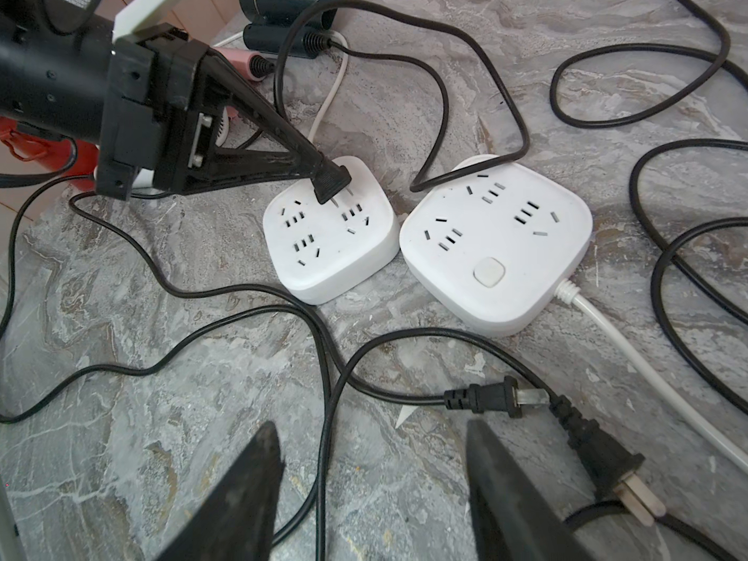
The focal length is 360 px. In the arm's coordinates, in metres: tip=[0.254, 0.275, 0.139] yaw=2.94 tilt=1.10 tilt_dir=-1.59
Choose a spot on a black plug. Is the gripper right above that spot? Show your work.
Black plug: at (330, 186)
Spot straight below the gripper: (453, 472)
Gap right in the picture ≈ -0.054 m
Gap up in the picture ≈ 0.150 m
Picture right, in the arm's axes = (cos(yaw), sin(yaw)) = (cos(2.94), sin(2.94)) = (-0.980, 0.200)
Picture up, in the arm's axes = (-sin(yaw), cos(yaw)) = (-0.200, -0.980)
Move = gap right × picture right + gap up × picture up = -0.054 × (-0.980, 0.200) + 0.150 × (-0.200, -0.980) = (0.023, -0.158) m
New position = tip + move = (0.254, 0.275) + (0.023, -0.158) = (0.277, 0.117) m
Length of the move = √(0.023² + (-0.158)²) = 0.160 m
Lined up (within 0.02 m)? 0.160 ≥ 0.02, so no
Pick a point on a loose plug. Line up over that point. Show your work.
Loose plug: at (485, 398)
Spot straight below the gripper: (453, 472)
Gap right in the picture ≈ 0.024 m
Gap up in the picture ≈ 0.029 m
Picture right, in the arm's axes = (cos(yaw), sin(yaw)) = (cos(2.94), sin(2.94)) = (-0.980, 0.200)
Picture up, in the arm's axes = (-sin(yaw), cos(yaw)) = (-0.200, -0.980)
Move = gap right × picture right + gap up × picture up = 0.024 × (-0.980, 0.200) + 0.029 × (-0.200, -0.980) = (-0.029, -0.024) m
New position = tip + move = (0.254, 0.275) + (-0.029, -0.024) = (0.225, 0.251) m
Length of the move = √((-0.029)² + (-0.024)²) = 0.038 m
Already lined up (within 0.02 m)? 0.038 ≥ 0.02, so no
